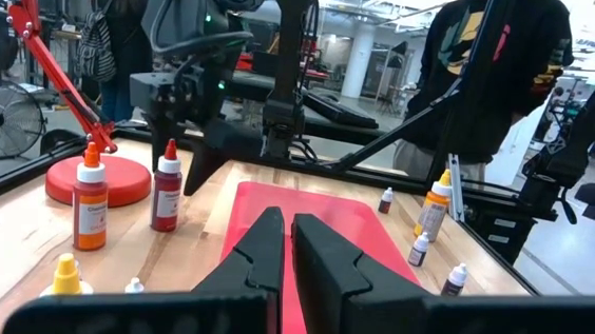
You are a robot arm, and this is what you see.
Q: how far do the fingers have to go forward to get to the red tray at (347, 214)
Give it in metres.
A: Around 0.345 metres forward.
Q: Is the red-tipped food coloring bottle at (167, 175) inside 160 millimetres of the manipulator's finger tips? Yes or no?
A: No
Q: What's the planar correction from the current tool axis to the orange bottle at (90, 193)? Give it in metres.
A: The gripper should go 0.194 metres left and 0.099 metres down.
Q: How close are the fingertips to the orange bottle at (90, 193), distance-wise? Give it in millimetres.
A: My estimate: 321 millimetres.
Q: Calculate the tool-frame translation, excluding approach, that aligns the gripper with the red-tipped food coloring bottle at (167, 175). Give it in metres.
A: Shift 0.126 metres left and 0.101 metres down.
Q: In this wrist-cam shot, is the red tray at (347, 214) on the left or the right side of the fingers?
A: Right, as far as I can tell.
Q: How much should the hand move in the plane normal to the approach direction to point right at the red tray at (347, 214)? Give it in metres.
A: In the gripper's own frame, pointing the fingers straight at the red tray at (347, 214) calls for a shift of 0.115 metres right and 0.182 metres down.
